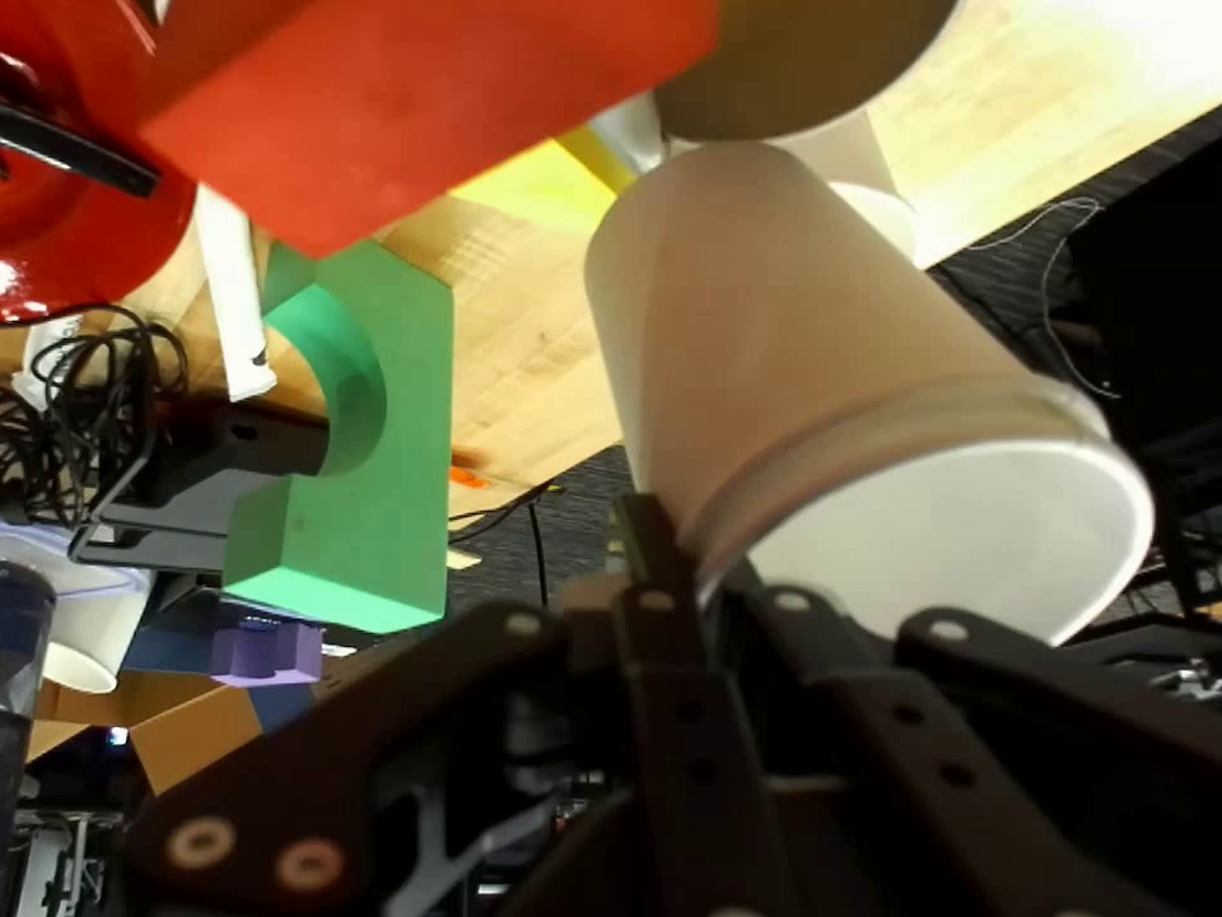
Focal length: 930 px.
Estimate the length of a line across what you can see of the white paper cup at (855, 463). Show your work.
True span: about 11.9 cm
Opposite edges: (592, 245), (1063, 636)
Span in pixels = sqrt((1063 - 592)^2 + (636 - 245)^2) = 612 px
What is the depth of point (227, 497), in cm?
48.6
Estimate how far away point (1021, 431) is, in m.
0.128
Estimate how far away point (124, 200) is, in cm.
33.7
